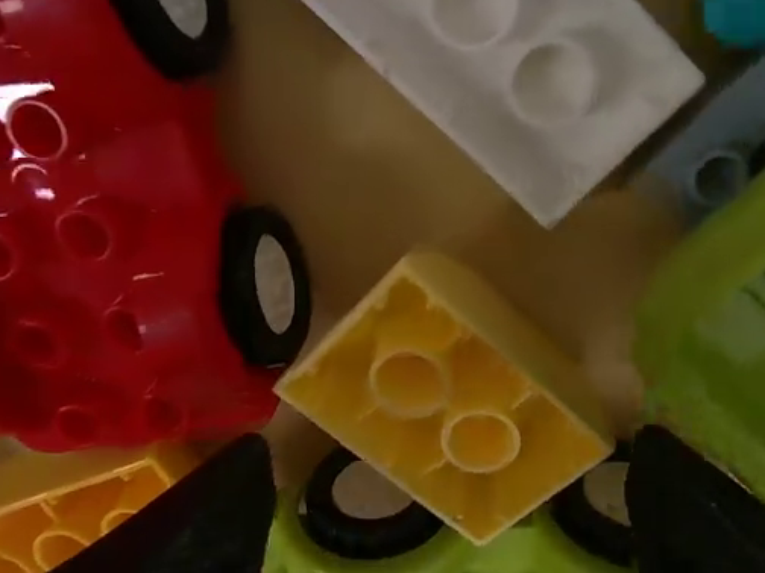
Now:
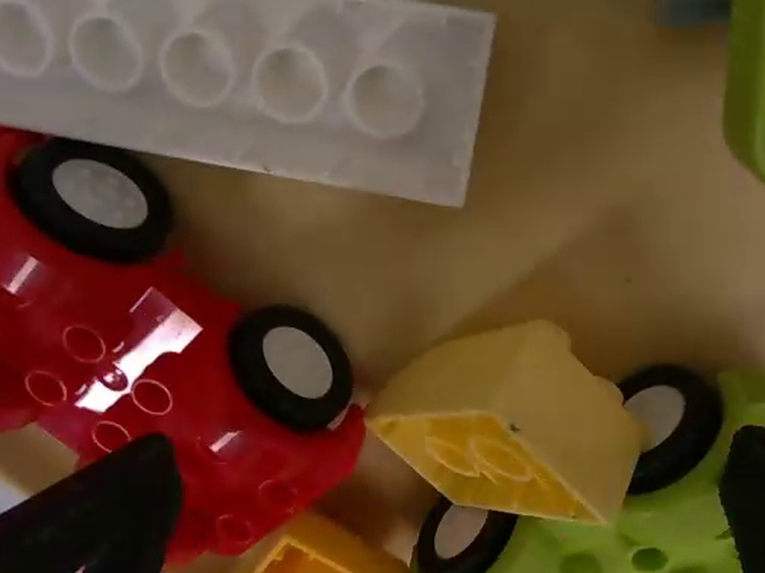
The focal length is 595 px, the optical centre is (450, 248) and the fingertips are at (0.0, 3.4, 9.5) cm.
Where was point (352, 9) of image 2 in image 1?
out of view
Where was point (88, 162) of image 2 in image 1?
out of view
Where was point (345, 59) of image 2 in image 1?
[536, 17]
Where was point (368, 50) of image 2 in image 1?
[562, 24]
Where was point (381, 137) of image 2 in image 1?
[519, 117]
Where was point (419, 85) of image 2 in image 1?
[588, 95]
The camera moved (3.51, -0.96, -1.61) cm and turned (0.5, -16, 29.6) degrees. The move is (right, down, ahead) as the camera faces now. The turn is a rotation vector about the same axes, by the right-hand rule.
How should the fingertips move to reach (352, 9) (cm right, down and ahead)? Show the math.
Same point in image 1: out of view, so can't triangulate
Estimated depth ≈ 9.6 cm
Right of the camera = (x - centre x) × depth / focal length = (352 - 450) × 9.6 / 595 = -1.6 cm
Down from the camera = (y - centre y) × depth / focal length = (9 - 248) × 9.6 / 595 = -3.9 cm
From the fingertips = (right, down, depth) - fingertips = (-1.6, -3.9, 9.6) - (0.0, 3.4, 9.5) = (-1.6, -7.3, 0.1) cm
Is that point where the fingertips would close? no
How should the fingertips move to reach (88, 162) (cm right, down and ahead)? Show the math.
Same point in image 1: out of view, so can't triangulate
Estimated depth ≈ 11.2 cm
Right of the camera = (x - centre x) × depth / focal length = (88 - 450) × 11.2 / 595 = -6.8 cm
Down from the camera = (y - centre y) × depth / focal length = (162 - 248) × 11.2 / 595 = -1.6 cm
From the fingertips = (right, down, depth) - fingertips = (-6.8, -1.6, 11.2) - (0.0, 3.4, 9.5) = (-6.8, -5.0, 1.7) cm
Is that point where the fingertips would close? no
